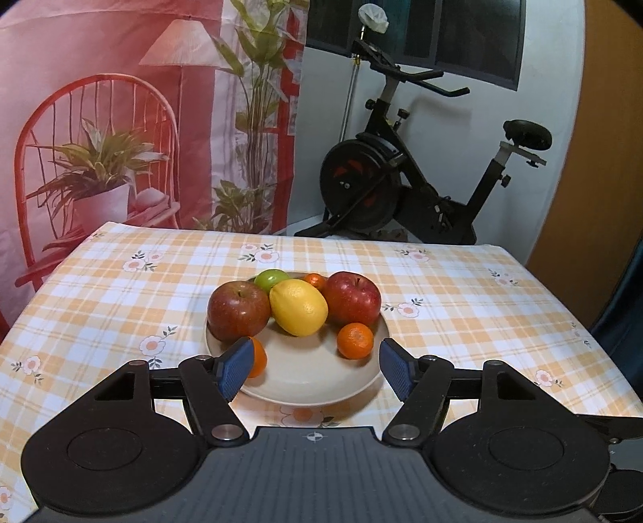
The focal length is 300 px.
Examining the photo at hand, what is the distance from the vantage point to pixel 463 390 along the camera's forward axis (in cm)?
8.7

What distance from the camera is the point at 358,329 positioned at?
0.298 metres

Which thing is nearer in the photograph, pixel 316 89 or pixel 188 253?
pixel 188 253

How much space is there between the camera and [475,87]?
1071 millimetres

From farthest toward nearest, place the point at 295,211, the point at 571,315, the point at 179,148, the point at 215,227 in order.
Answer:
the point at 295,211 > the point at 215,227 > the point at 179,148 > the point at 571,315

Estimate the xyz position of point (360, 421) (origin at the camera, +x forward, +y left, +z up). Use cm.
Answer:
(24.8, -4.1, -13.5)

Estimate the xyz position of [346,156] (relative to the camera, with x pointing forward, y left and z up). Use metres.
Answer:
(1.384, -0.153, 0.564)

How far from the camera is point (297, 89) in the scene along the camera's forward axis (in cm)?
89.5

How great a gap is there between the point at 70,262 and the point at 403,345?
20.78 inches

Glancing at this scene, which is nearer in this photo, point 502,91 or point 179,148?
point 179,148

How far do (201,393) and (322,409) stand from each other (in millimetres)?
206

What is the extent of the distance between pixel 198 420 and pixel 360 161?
55.62 inches

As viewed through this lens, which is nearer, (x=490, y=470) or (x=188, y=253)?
(x=490, y=470)

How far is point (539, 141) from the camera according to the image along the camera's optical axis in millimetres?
765

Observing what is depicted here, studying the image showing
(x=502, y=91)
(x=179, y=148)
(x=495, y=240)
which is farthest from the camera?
(x=495, y=240)

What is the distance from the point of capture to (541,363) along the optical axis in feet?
1.014

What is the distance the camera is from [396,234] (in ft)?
4.986

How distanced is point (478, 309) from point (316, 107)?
137.1 cm

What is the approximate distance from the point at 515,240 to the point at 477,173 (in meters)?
0.375

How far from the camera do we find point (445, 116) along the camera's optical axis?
123.9 cm

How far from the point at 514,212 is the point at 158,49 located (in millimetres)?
1494

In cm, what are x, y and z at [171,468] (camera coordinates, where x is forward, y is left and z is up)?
(4.5, 2.8, -3.8)

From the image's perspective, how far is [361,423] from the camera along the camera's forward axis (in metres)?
0.245
